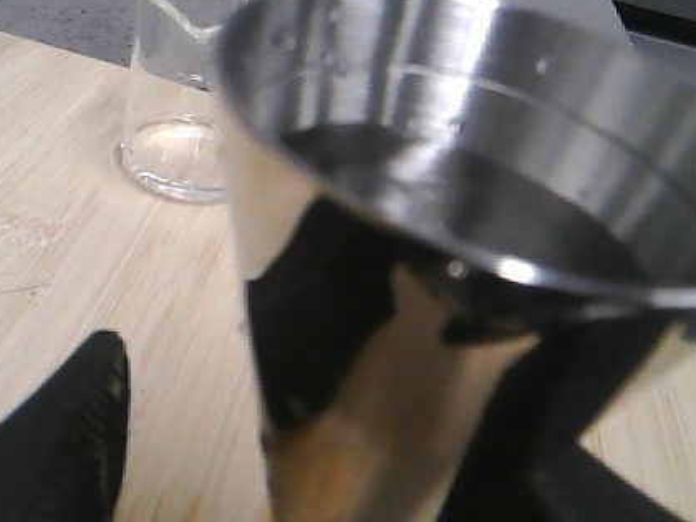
Q1. How much lateral travel brings the tool tip in line with the jigger? Give it in centimetres. Tell me briefly.
A1. About 2.3 centimetres to the right, I think.

